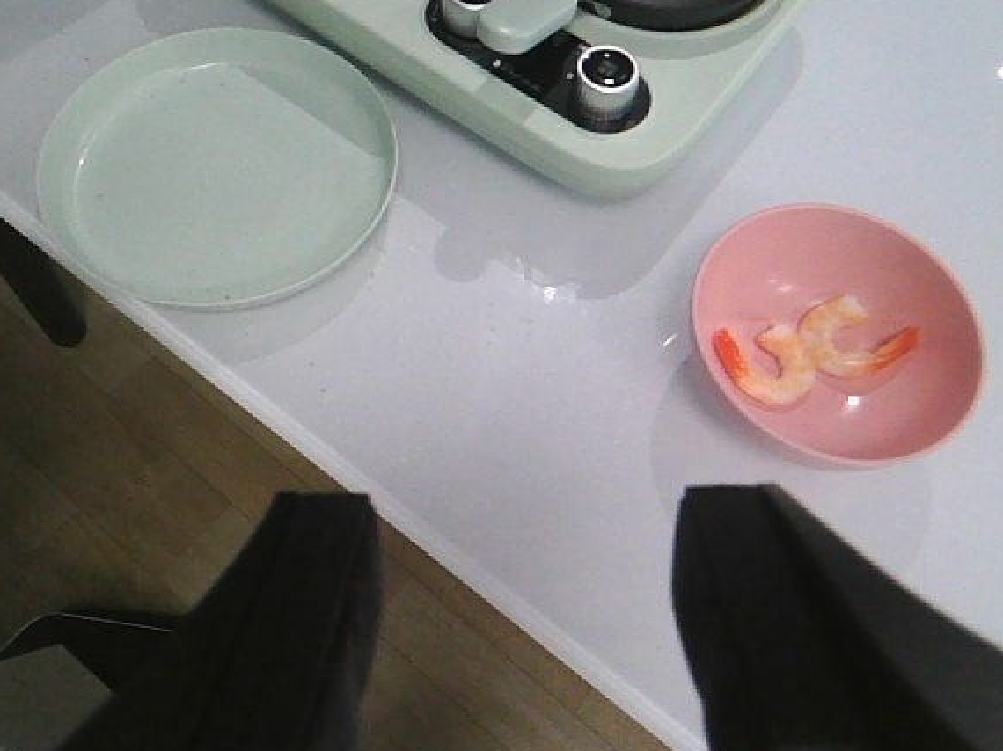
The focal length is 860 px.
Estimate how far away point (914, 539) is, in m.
0.410
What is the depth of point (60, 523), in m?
1.125
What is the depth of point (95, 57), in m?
0.514
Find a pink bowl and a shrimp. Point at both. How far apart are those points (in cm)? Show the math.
Pink bowl: pixel (931, 401), depth: about 40.2 cm
Shrimp: pixel (815, 345), depth: about 43.6 cm
Difference across the image: about 4.8 cm
Depth difference = 43.6 - 40.2 = 3.4 cm
Straight-line distance = sqrt(difference across the image^2 + depth difference^2) = sqrt(4.8^2 + 3.4^2) = 5.9 cm
